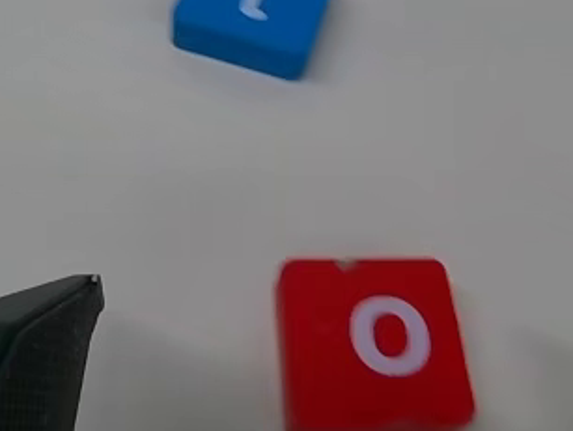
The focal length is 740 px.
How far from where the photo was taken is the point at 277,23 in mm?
171

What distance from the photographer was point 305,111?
0.168 meters

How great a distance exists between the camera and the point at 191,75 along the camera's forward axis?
168 millimetres

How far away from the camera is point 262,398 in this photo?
0.418 ft

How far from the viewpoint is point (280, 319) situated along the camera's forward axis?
0.128 meters

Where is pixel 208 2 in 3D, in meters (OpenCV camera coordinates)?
(-0.018, -0.049, 0.170)

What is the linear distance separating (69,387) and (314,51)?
0.113 m

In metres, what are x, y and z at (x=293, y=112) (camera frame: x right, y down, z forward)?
(0.002, -0.023, 0.168)

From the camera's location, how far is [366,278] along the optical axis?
132mm

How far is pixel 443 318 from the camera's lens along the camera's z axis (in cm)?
13.1

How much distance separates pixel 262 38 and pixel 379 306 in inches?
2.79

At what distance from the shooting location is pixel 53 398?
0.083 m

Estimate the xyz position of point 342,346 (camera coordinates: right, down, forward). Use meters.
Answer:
(0.010, 0.022, 0.125)

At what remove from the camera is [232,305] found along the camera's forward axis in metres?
0.135
